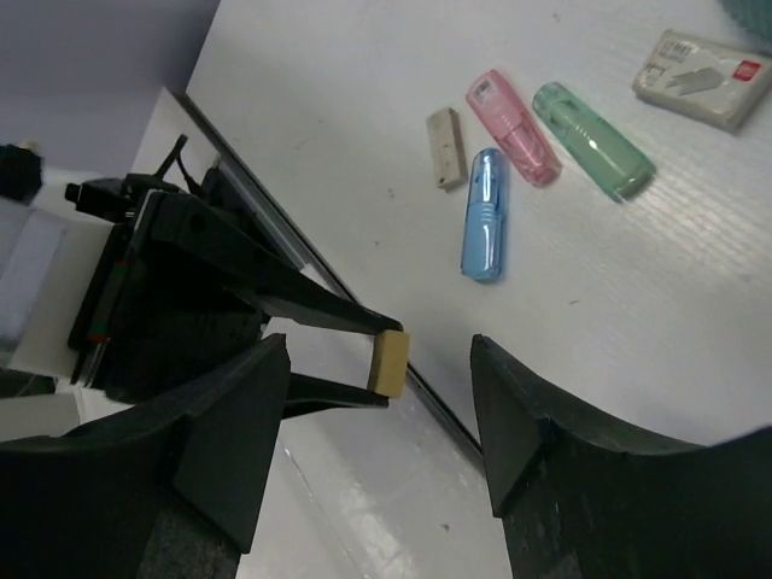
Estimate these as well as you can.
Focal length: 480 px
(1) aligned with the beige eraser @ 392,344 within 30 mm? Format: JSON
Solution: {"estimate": false}
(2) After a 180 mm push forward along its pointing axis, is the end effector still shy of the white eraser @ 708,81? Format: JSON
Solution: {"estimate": false}
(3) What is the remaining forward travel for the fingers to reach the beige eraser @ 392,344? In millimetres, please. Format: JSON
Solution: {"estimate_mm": 43}
